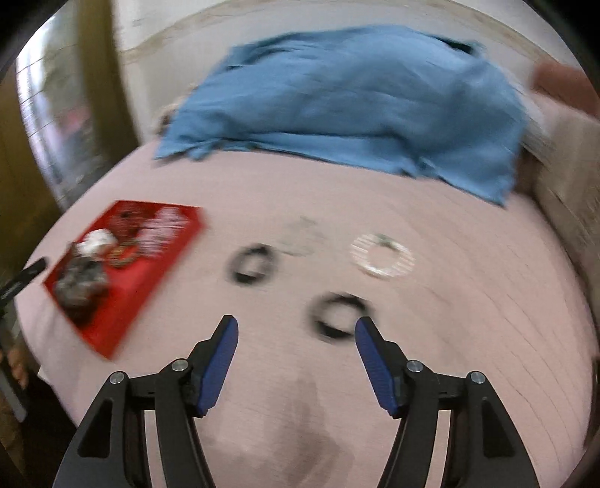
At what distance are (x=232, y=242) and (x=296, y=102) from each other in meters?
0.371

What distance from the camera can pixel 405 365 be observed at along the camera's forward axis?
0.242 ft

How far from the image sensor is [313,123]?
0.462 m

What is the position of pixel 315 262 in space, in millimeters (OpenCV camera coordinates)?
(24, 4, 272)

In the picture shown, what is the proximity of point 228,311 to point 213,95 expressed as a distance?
2.115 ft

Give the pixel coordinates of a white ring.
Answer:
(383, 255)

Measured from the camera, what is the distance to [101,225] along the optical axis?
1.049ft

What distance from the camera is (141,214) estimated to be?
12.78 inches

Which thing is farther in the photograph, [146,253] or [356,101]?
[356,101]

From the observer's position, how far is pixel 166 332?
0.686 feet

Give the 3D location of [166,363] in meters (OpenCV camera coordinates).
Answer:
(-0.128, 0.102, 0.185)

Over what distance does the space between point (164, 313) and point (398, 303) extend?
25.9 centimetres

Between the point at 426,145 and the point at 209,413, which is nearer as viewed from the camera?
the point at 209,413

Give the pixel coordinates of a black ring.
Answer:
(339, 314)

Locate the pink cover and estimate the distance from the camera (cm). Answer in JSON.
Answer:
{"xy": [469, 319], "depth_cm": 20.0}

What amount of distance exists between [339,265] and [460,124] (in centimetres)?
44.8

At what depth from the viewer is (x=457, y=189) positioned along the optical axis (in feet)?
1.247

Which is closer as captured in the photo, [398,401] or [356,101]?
[398,401]

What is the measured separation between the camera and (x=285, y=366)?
0.620 feet

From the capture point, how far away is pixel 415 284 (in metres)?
0.241
